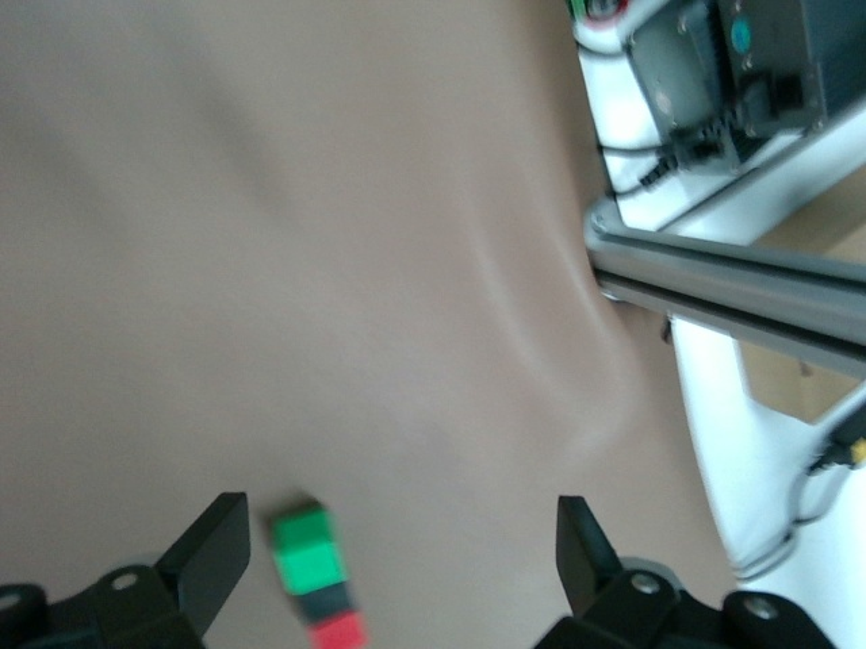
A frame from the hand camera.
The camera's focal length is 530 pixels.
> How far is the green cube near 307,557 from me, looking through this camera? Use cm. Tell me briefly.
Around 33.8 centimeters.
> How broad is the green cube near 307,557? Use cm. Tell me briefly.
About 3.9 centimeters, judging by the image.
